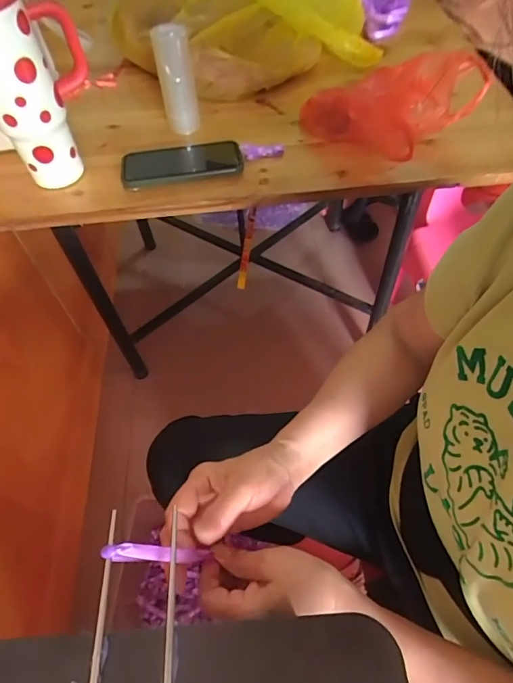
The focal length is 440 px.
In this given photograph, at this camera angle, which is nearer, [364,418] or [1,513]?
[364,418]

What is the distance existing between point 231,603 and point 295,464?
0.409 feet

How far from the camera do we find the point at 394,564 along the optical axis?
49.7 cm

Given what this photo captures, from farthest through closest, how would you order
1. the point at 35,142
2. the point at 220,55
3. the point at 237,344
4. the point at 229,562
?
the point at 237,344, the point at 220,55, the point at 35,142, the point at 229,562

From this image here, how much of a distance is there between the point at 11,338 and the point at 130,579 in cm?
56.6

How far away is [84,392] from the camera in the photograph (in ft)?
3.754

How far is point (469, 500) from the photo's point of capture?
1.066 ft

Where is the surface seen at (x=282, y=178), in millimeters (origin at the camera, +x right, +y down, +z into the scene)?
(36, -223, 604)

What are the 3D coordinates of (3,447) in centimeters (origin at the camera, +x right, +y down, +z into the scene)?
(-43.4, 18.2, 75.7)

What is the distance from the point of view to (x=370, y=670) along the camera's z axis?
28.3 centimetres

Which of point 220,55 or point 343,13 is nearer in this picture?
point 220,55

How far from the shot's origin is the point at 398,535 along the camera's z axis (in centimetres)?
47.8

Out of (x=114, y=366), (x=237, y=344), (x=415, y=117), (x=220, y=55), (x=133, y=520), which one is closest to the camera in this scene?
(x=415, y=117)

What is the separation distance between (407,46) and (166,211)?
2.115 feet

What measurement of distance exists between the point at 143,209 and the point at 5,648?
0.479 m

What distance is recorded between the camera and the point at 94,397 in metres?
1.175

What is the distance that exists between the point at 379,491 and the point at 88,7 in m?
1.166

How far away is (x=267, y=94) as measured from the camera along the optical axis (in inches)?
28.69

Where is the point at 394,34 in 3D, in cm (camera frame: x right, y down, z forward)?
(26.6, -59.2, 84.7)

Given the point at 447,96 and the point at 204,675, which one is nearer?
the point at 204,675

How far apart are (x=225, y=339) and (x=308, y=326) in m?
0.301

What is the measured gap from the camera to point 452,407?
34.4 centimetres

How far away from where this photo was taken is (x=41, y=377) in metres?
0.968
